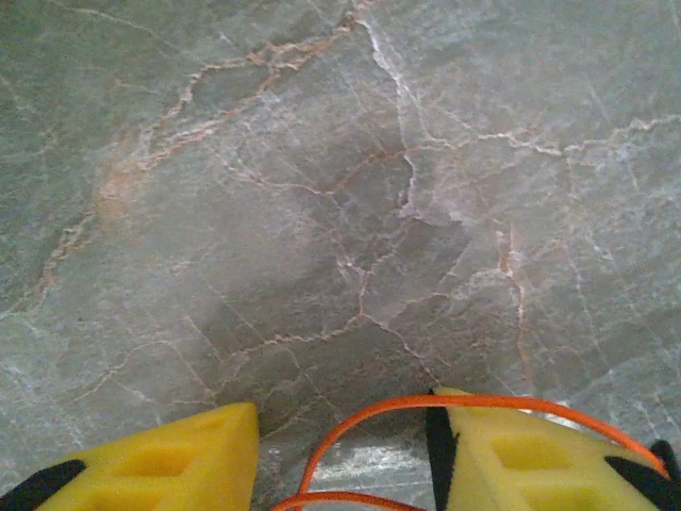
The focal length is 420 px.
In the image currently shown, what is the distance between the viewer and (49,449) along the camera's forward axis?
0.101 metres

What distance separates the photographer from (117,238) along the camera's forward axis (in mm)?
91

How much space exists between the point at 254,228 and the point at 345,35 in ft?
0.140

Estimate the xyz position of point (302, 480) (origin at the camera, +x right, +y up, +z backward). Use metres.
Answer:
(-0.008, -0.052, -0.097)

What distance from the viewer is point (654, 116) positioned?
0.081 metres

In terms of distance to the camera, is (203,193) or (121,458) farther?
(203,193)

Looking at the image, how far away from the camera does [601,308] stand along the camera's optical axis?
0.088 metres

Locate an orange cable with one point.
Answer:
(364, 413)

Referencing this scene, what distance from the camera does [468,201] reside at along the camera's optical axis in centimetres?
8.6

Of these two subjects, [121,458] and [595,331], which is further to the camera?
[595,331]

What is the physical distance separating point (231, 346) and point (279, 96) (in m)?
0.055

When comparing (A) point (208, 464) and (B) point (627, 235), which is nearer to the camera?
(A) point (208, 464)

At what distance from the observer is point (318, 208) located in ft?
0.288

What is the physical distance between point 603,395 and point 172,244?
10.0cm

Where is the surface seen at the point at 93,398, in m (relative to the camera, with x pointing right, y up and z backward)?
(-0.057, -0.033, -0.098)

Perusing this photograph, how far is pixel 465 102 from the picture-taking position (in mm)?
83

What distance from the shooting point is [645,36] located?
0.079 metres

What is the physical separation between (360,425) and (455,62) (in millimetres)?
80
